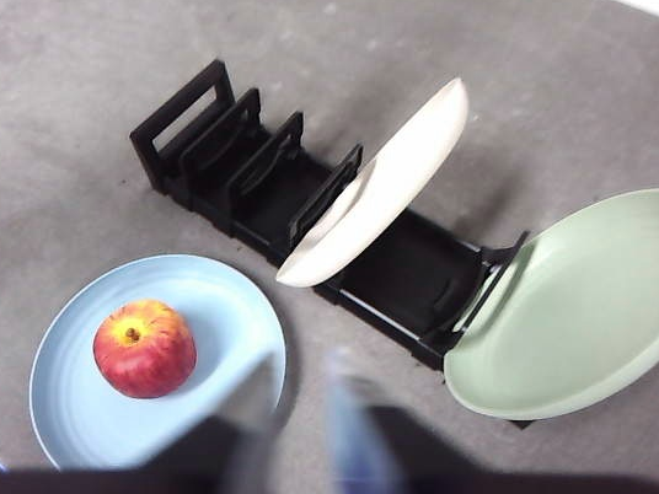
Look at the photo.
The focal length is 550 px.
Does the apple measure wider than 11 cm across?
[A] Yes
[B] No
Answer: [B] No
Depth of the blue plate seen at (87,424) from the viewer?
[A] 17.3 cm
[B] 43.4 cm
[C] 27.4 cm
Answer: [B] 43.4 cm
